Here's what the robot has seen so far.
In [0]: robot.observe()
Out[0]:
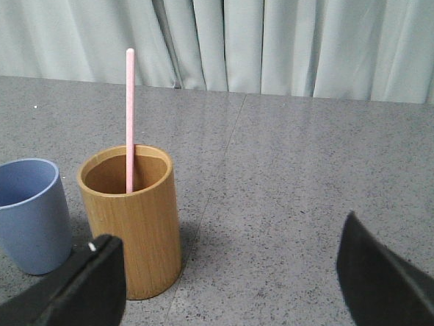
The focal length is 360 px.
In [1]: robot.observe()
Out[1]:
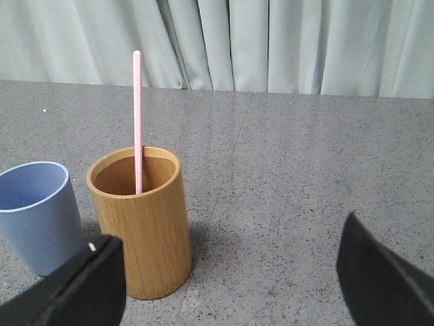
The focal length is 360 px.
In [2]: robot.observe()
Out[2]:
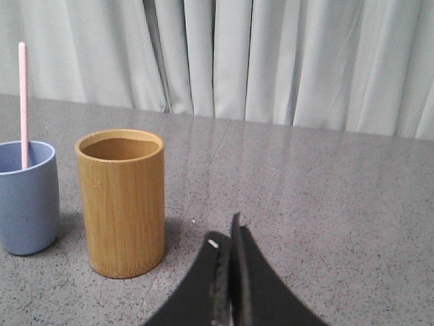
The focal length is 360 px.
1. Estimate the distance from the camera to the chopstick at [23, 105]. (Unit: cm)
39.0 centimetres.
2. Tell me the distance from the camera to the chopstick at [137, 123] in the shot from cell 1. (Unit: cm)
33.8 centimetres.
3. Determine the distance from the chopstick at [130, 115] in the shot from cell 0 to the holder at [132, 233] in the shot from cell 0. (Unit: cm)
10.6 centimetres.
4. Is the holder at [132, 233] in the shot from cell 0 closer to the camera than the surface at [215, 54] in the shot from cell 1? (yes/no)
Yes.
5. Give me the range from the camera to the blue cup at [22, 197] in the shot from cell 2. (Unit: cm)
35.8 centimetres.
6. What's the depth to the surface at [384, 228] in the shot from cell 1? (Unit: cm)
42.6 centimetres.
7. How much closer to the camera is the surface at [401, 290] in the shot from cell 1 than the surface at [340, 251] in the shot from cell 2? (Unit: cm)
34.2 centimetres.
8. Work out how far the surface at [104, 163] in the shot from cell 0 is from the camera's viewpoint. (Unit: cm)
34.5 centimetres.
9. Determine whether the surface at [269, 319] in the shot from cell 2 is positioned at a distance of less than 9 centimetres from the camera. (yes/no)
Yes.
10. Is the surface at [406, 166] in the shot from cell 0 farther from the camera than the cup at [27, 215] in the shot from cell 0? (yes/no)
Yes.
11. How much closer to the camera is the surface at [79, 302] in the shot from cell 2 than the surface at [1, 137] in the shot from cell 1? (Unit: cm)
31.8 centimetres.
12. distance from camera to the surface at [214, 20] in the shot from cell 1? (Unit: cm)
70.6 centimetres.
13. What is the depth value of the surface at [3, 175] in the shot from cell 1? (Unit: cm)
37.2 centimetres.
